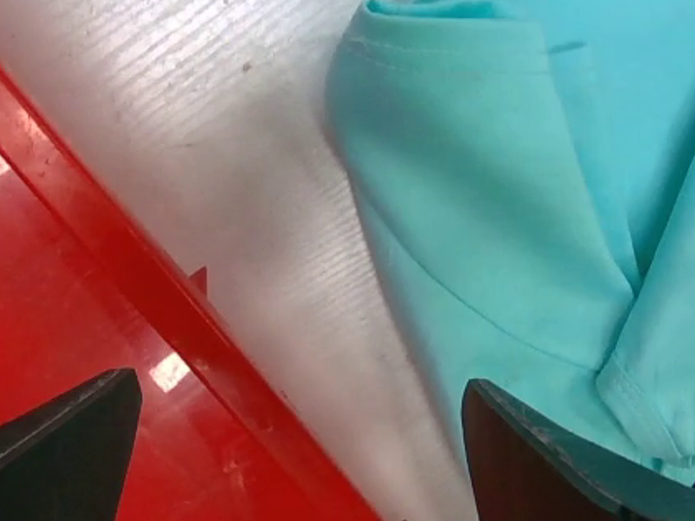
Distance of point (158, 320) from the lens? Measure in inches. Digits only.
6.7

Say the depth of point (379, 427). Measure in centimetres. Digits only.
27.7

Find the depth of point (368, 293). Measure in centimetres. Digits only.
26.0

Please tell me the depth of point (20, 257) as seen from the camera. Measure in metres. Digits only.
0.231

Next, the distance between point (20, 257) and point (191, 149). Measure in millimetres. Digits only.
73

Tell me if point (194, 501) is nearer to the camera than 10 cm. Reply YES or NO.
NO

